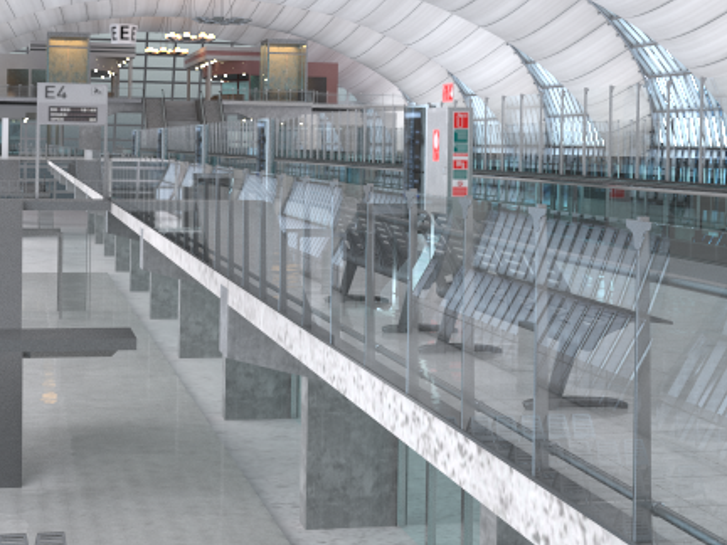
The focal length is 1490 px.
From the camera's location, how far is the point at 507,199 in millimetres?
20909

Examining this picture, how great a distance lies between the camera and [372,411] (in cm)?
858

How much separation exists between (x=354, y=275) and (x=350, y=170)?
71.7ft

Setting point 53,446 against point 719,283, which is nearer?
point 719,283

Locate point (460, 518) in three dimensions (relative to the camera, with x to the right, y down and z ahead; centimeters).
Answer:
(140, 355, 2206)

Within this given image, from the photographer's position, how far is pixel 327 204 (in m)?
9.74

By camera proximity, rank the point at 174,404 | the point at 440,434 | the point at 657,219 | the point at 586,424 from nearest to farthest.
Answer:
the point at 586,424, the point at 440,434, the point at 657,219, the point at 174,404

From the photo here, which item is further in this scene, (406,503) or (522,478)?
(406,503)

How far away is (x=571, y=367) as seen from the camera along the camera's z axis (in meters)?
5.48

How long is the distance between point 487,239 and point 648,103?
45.8ft

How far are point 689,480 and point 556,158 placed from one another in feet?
62.4

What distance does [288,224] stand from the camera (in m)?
11.1

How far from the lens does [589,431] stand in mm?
5310

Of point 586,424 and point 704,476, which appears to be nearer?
point 704,476

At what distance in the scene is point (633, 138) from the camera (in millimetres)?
20351

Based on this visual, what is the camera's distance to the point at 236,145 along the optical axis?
57.6 metres

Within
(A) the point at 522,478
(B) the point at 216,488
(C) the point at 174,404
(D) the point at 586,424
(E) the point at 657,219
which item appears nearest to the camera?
(D) the point at 586,424

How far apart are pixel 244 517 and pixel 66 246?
2904 cm

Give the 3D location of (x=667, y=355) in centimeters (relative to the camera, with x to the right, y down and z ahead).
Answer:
(94, 26, 467)

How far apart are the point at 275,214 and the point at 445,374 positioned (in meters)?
4.85

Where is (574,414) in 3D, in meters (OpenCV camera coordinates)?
(0.76, 0.51, 5.45)

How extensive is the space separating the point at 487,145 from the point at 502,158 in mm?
960

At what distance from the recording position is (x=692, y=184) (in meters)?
17.9
